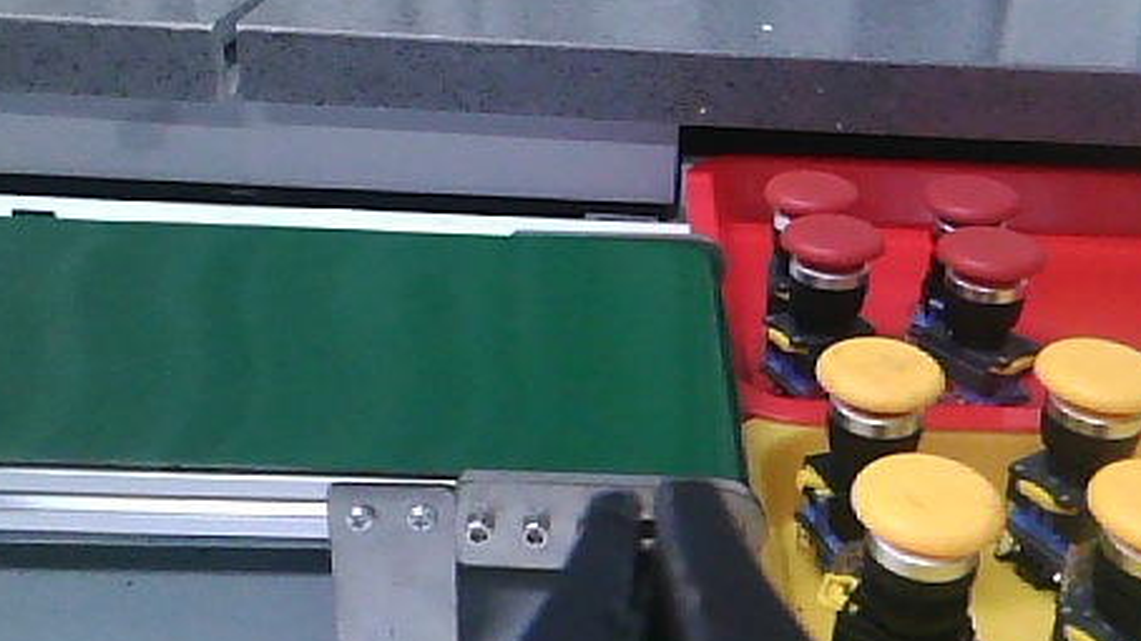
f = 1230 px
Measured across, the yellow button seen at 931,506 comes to 3.7 centimeters.
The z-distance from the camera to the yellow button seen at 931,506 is 31.1 centimeters.
